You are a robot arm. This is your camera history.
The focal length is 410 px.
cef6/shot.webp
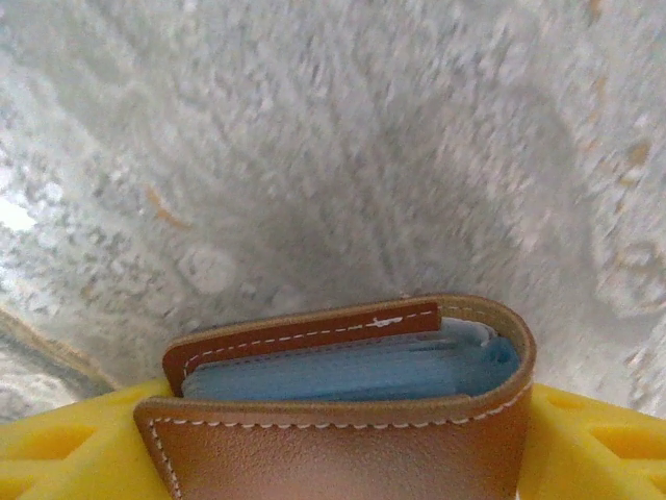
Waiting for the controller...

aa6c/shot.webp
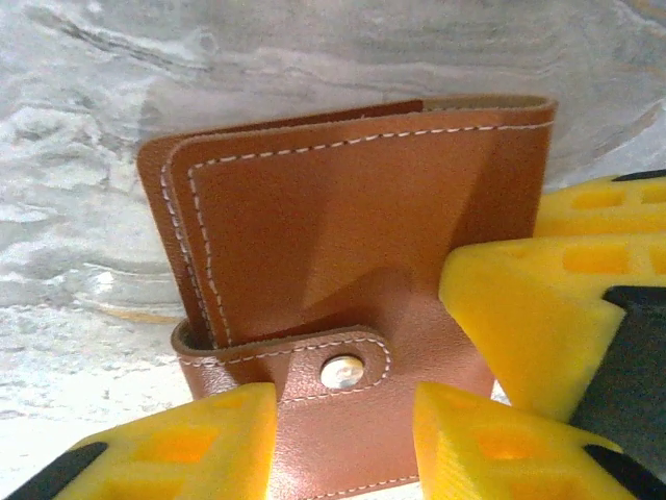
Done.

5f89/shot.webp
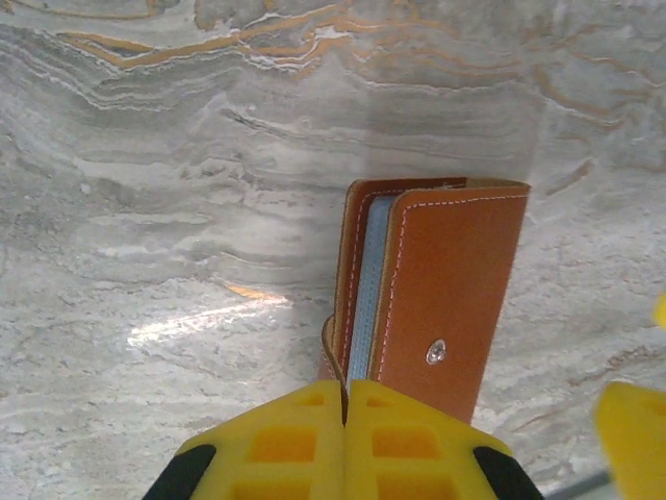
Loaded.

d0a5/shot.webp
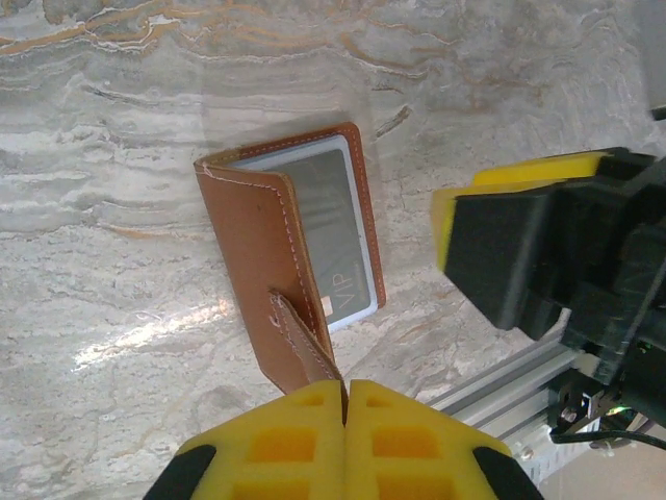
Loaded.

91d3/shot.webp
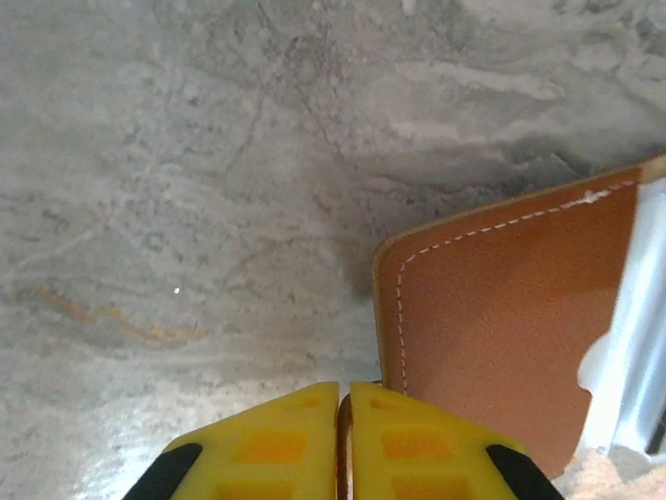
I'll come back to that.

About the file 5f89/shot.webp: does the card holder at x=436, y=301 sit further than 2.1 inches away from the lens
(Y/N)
Y
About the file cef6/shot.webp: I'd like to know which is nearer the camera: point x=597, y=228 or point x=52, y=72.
The nearer one is point x=52, y=72.
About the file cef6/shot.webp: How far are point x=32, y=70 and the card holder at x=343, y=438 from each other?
It comes to 3.0 inches.
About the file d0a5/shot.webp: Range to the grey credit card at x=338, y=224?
The depth is 8.1 inches.
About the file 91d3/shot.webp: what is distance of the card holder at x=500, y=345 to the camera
3.6 inches, roughly.
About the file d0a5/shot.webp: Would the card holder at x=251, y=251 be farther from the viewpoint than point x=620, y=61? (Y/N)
N
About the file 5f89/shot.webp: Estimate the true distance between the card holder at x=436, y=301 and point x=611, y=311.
My estimate is 5.4 inches.
